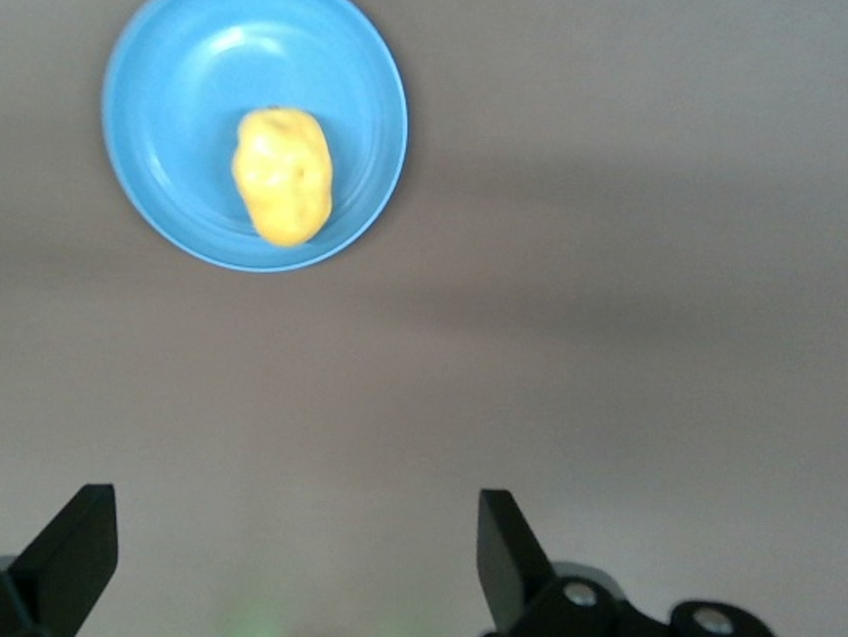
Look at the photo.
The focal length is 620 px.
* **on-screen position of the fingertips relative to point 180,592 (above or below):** Above
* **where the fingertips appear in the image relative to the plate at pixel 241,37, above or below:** Below
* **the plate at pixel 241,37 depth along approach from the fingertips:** 0.261 meters
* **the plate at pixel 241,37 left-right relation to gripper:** Left
